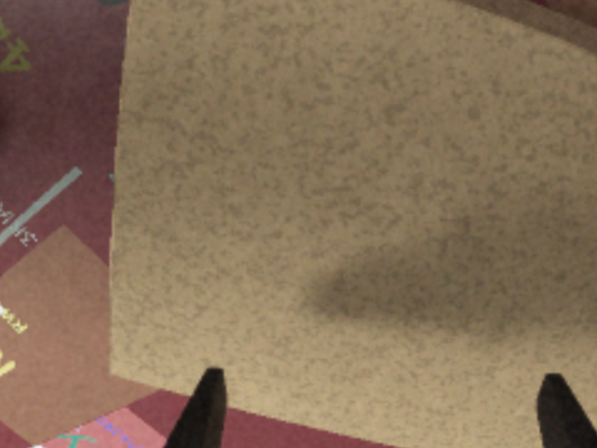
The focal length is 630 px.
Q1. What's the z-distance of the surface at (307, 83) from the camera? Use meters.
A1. ~0.134 meters

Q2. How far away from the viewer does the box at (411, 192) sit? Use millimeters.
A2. ~146 millimeters

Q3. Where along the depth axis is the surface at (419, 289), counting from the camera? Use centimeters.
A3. ~16.2 centimeters

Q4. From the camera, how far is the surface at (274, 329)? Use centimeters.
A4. ~17.8 centimeters

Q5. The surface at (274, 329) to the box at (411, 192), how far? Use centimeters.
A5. ~5.9 centimeters

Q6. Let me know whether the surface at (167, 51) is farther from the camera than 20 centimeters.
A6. nope

